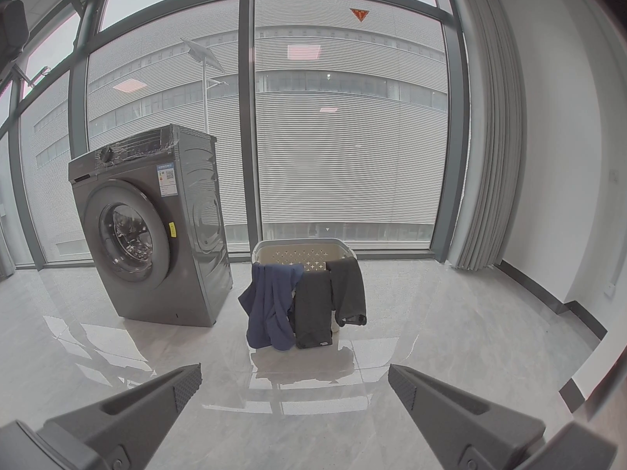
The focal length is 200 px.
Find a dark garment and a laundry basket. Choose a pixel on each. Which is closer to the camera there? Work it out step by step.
Dark garment: pixel (267, 299), depth ≈ 68.1 cm
Laundry basket: pixel (308, 252), depth ≈ 91.2 cm
Comparison: 68.1 < 91.2
Answer: dark garment
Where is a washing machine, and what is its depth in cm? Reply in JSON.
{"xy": [147, 189], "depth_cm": 58.8}
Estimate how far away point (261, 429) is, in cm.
49.1
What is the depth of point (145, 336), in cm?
80.8
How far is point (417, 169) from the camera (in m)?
1.255
